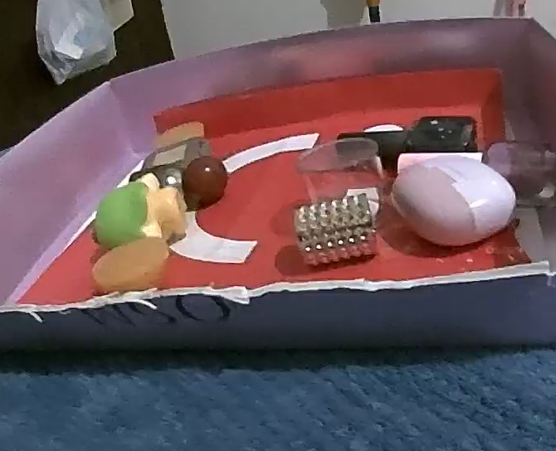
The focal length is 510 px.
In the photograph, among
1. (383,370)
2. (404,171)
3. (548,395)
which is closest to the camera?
(548,395)

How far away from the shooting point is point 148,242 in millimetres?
239

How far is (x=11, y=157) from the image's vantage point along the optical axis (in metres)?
0.297

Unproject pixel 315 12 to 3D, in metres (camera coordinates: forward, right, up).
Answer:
(1.442, 0.079, 0.643)

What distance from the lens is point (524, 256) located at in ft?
0.599

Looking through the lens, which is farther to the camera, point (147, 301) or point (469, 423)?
point (147, 301)

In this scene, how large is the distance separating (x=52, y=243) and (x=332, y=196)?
200 millimetres

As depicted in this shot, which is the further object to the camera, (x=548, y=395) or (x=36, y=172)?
(x=36, y=172)

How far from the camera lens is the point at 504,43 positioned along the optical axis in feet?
0.956

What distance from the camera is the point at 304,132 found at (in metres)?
0.345

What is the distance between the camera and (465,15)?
1.294 m

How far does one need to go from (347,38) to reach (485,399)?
25.8cm

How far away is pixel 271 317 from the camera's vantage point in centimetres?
15.9

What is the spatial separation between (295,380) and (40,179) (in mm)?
245

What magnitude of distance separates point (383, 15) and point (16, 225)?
4.311 ft

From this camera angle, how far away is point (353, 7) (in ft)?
4.584

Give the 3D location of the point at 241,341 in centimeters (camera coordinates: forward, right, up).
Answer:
(17.7, -1.4, -4.0)

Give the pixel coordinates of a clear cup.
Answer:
(340,169)
